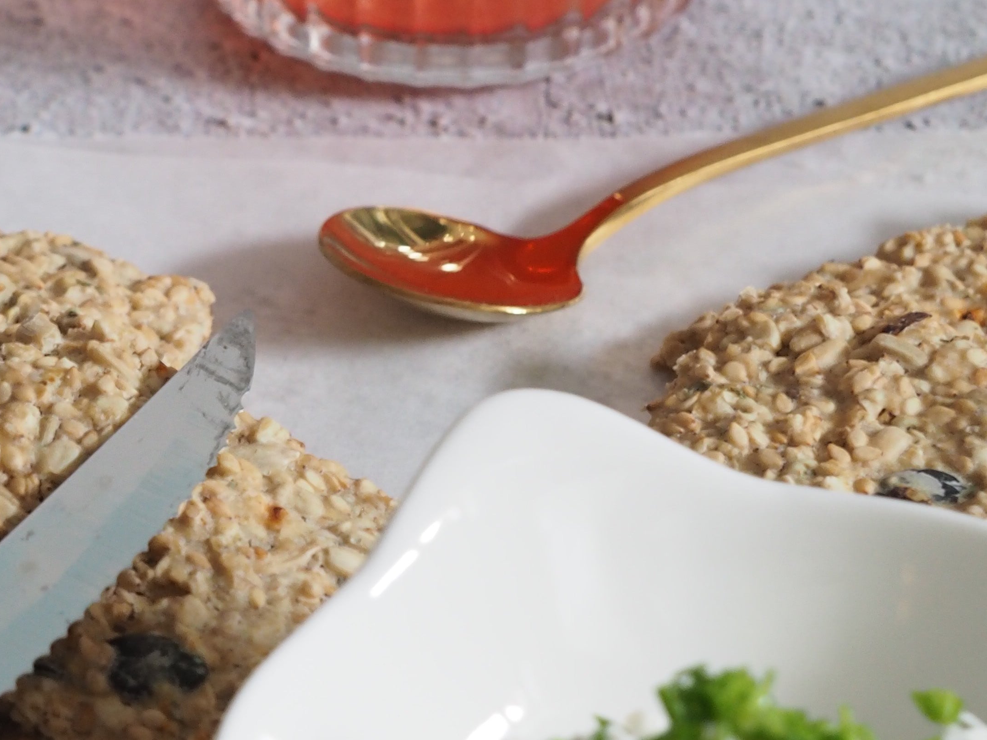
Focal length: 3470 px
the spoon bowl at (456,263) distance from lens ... 48.1 cm
